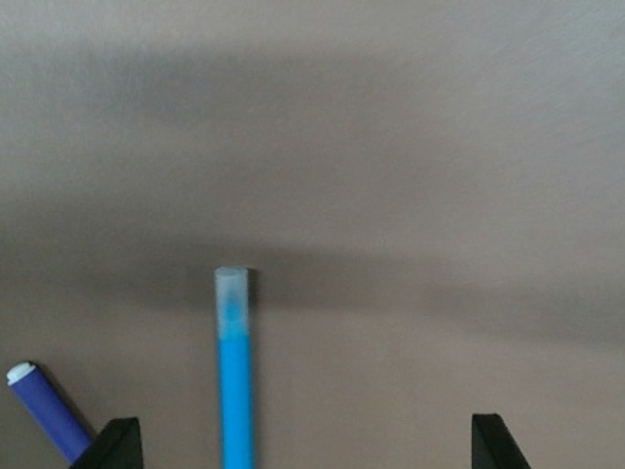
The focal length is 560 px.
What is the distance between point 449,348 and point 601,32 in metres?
0.159

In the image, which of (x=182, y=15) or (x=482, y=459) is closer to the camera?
(x=482, y=459)

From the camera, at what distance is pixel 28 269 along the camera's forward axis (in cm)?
30.5

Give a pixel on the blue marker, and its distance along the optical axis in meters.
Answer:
[235,393], 0.294 meters

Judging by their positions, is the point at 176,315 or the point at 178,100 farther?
the point at 176,315

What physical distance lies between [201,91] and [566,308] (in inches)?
7.85

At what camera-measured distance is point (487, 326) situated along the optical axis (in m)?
0.269

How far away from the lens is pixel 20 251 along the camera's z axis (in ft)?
0.992

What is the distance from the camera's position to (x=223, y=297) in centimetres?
28.0

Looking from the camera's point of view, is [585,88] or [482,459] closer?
[482,459]

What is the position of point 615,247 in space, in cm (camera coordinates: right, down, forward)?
(13.8, 0.6, 24.7)

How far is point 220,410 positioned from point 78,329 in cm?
8.8

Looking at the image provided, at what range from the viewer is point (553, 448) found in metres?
0.282

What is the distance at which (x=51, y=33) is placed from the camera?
26.4 centimetres

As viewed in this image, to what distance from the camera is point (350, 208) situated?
264mm

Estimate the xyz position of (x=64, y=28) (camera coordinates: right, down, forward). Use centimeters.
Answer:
(-11.5, -9.6, 26.2)

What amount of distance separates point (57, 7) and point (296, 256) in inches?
6.29

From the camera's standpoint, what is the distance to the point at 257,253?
0.279 meters
